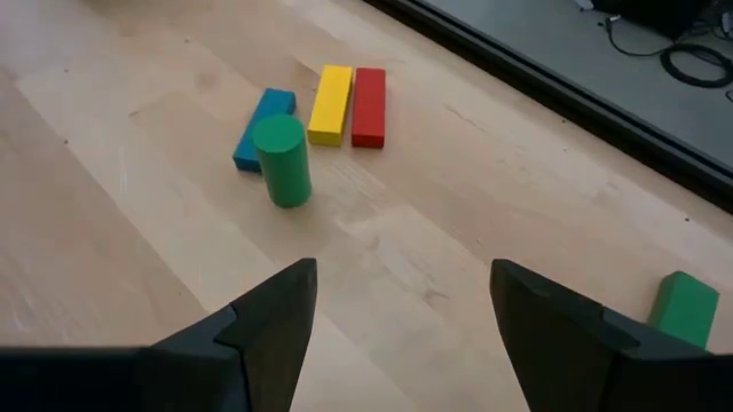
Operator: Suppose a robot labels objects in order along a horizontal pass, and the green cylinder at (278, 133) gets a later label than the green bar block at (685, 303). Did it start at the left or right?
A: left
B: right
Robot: B: right
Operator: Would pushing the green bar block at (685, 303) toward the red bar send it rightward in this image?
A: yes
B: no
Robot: B: no
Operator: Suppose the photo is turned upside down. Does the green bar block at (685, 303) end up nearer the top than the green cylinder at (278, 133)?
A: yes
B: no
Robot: A: yes
